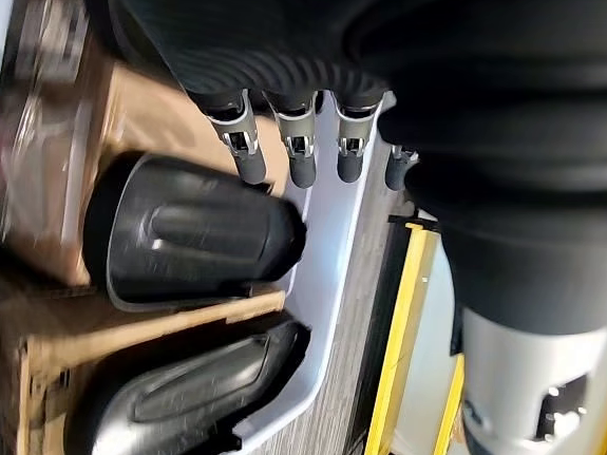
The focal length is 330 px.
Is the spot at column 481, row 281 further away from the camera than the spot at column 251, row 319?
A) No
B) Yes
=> A)
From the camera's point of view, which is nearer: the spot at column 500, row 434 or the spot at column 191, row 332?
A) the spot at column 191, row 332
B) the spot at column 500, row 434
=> B)
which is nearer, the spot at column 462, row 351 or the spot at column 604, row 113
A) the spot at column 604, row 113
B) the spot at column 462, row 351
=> A)
